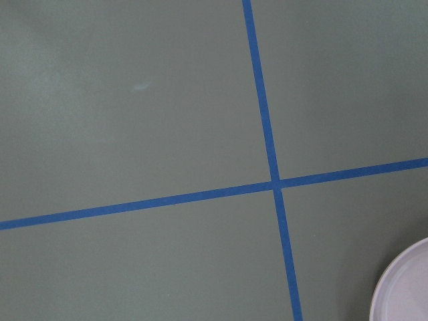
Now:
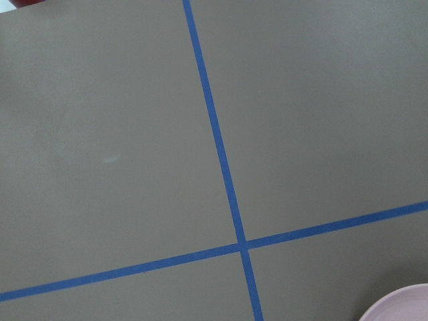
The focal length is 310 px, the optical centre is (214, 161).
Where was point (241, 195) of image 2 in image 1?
[278, 133]
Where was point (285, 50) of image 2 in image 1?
out of view
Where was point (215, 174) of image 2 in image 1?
[252, 109]
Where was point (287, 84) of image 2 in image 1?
[338, 15]
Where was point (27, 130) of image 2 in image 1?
[52, 50]
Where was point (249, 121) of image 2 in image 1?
[293, 54]
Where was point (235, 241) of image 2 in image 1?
[269, 179]
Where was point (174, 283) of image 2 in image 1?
[204, 217]
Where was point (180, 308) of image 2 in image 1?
[208, 241]
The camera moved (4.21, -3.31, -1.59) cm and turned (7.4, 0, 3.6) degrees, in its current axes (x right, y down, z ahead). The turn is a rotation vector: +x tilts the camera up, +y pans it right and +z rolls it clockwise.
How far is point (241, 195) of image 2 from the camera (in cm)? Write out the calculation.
Match in image 1: (278, 133)
Lens distortion: small
With the camera's turn undone = (278, 133) rotated by (-7.4, 0, -3.6) degrees = (277, 169)
Parallax in x = 277 − 241 = 36 px
Pixels from centre = 277 − 214 = 63 px
Depth = (focal length × move right − pixels from centre × move ahead) ÷ parallax = (310 × 4.21 − 63 × (-1.59)) ÷ 36 = (1305.1 − (-100.17)) ÷ 36 = 1405.27 ÷ 36 = 39.0 cm
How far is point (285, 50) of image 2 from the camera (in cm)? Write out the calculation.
Match in image 1: out of view, so can't triangulate
Estimated depth ≈ 41.4 cm
